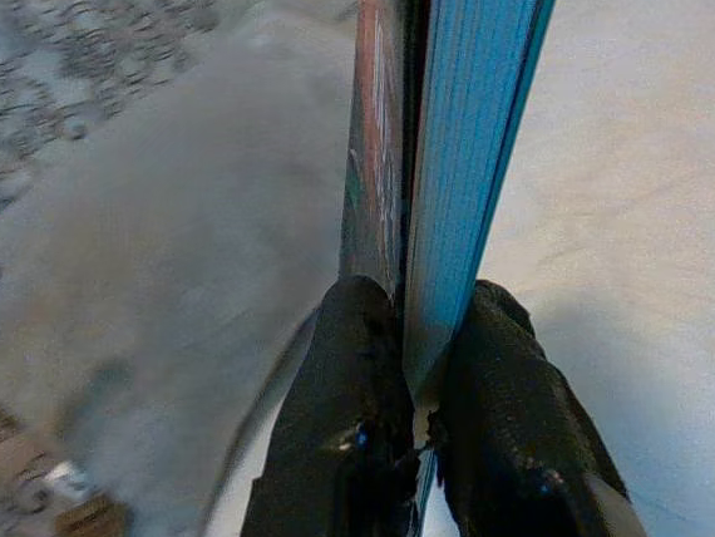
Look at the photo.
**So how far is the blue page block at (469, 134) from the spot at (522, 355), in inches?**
1.2

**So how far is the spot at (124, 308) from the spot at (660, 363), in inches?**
12.9

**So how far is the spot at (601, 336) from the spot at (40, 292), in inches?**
14.1

